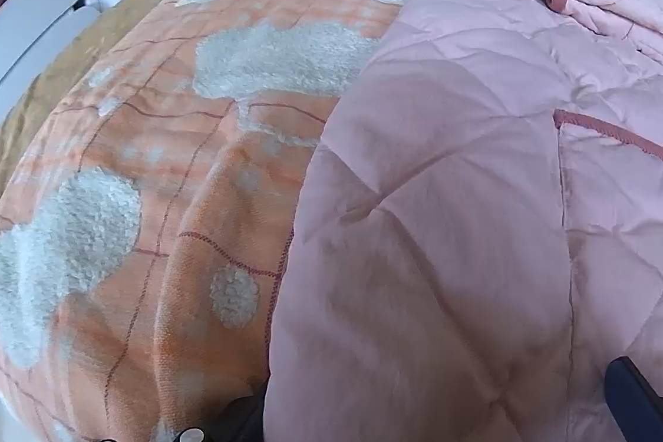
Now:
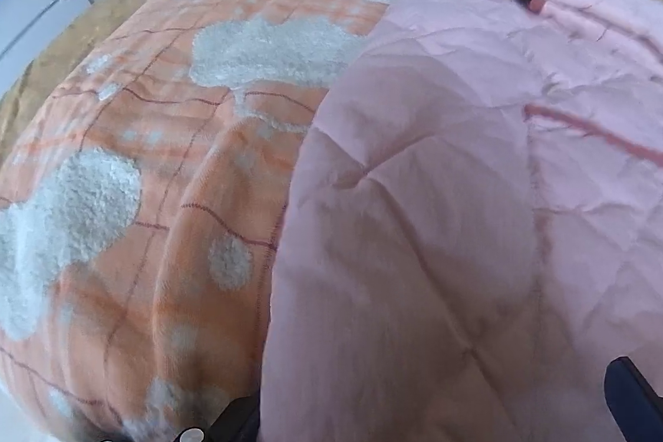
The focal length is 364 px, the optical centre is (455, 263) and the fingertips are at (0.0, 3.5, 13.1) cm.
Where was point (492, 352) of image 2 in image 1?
[521, 399]
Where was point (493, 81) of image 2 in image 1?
[518, 85]
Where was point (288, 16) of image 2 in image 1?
[296, 21]
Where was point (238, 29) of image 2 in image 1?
[243, 36]
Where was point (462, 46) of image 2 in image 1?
[482, 48]
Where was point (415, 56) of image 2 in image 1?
[431, 61]
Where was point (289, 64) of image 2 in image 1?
[298, 72]
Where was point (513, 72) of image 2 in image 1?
[539, 75]
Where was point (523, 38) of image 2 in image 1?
[547, 37]
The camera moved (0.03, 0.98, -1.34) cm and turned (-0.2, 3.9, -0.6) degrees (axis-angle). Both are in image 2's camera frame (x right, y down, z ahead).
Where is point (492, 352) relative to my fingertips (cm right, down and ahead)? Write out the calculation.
Match in image 1: (521, 399)
Lens distortion: too large to triangulate
Depth ≈ 11.1 cm
Right of the camera = (x − centre x) × depth / focal length = (492 − 455) × 11.1 / 364 = 1.1 cm
Down from the camera = (y − centre y) × depth / focal length = (352 − 263) × 11.1 / 364 = 2.7 cm
From the fingertips = (right, down, depth) − fingertips = (1.1, 2.7, 11.1) − (0.0, 3.5, 13.1) = (1.1, -0.8, -2.0) cm
Would the fingertips close on that exact spot? maybe
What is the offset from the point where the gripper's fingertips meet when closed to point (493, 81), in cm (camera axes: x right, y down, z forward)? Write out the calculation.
Match in image 1: (518, 85)
Lens distortion: too large to triangulate
Depth ≈ 16.8 cm
Right of the camera ≈ 2.0 cm
Down from the camera ≈ -9.3 cm
From the fingertips = (right, down, depth) − fingertips = (2.0, -9.3, 16.8) − (0.0, 3.5, 13.1) = (2.0, -12.8, 3.7) cm
Would the fingertips close on that exact spot? no
